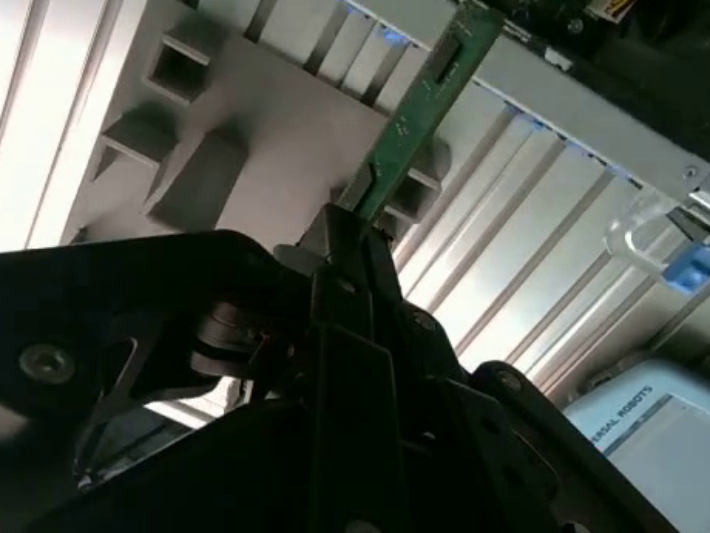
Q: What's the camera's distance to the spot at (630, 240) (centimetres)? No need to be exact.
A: 28 centimeters.
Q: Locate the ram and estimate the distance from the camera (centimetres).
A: (425, 101), 17 centimeters
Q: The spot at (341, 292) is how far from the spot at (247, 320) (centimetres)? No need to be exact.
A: 2 centimeters.
